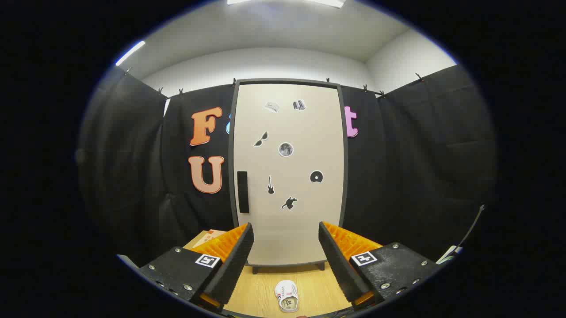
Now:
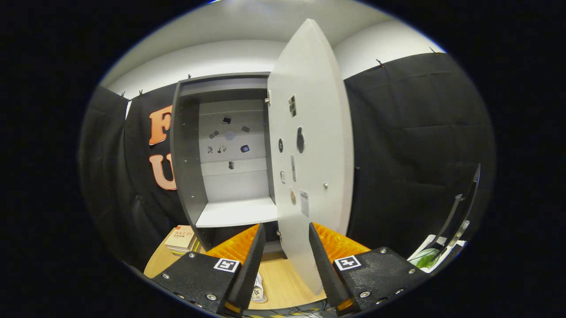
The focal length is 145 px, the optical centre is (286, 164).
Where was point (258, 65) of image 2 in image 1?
[301, 72]
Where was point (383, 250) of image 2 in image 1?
on the gripper
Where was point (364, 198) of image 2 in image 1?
[402, 215]
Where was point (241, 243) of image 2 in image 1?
on the gripper
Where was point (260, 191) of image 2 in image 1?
hidden
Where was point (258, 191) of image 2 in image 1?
hidden
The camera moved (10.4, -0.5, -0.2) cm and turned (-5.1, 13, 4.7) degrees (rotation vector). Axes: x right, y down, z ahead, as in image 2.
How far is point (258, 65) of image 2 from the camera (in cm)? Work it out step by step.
Match in image 1: (301, 72)
Lens distortion: too large to triangulate
Depth by eye ~ 102.3 cm
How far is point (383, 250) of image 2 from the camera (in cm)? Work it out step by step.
Match in image 1: it moves with the camera, so can't triangulate
Depth by eye ~ 6.6 cm
